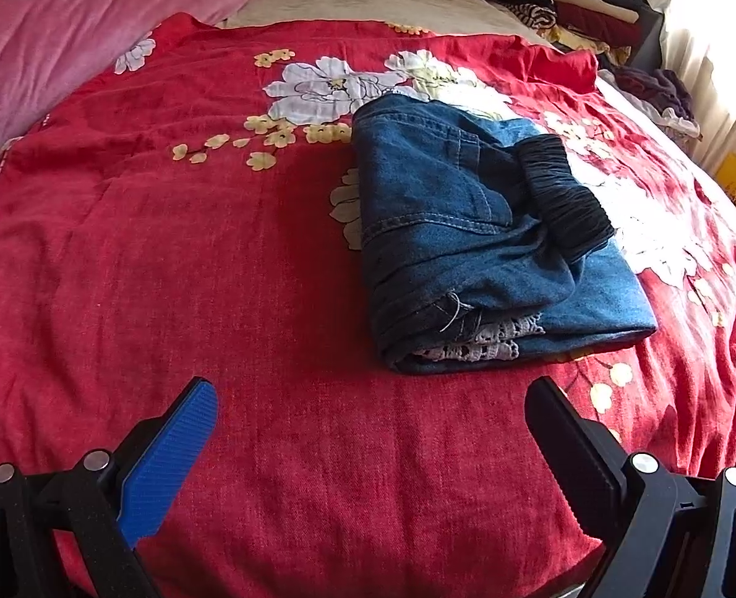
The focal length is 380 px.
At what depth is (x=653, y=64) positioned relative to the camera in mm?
1204

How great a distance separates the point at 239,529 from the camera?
0.13m

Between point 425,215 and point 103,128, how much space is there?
0.33 meters

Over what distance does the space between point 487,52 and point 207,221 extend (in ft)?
1.60

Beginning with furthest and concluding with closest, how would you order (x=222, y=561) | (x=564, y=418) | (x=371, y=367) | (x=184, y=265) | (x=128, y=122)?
(x=128, y=122) → (x=184, y=265) → (x=371, y=367) → (x=222, y=561) → (x=564, y=418)

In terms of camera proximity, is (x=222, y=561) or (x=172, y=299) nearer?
(x=222, y=561)

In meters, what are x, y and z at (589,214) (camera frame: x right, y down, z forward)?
(0.116, -0.043, 0.172)

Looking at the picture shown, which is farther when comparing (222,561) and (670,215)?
(670,215)

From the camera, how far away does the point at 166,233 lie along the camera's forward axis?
0.701ft

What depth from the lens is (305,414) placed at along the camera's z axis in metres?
0.17

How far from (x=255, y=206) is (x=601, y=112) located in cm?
50.3

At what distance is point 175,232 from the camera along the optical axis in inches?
8.46

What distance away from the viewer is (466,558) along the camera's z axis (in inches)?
5.46

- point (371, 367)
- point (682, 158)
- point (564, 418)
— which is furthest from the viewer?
point (682, 158)

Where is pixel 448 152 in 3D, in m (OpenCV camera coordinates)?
(0.051, -0.092, 0.223)

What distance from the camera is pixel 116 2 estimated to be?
35.9cm

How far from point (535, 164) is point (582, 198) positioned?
4.7 cm

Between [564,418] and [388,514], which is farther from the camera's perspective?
[388,514]

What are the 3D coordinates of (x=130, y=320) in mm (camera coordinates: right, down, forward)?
(-127, 13, 176)

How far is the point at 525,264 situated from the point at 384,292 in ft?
0.23

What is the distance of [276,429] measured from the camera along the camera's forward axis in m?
0.16

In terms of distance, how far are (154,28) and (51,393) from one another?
58.6cm

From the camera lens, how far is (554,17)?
3.904 feet
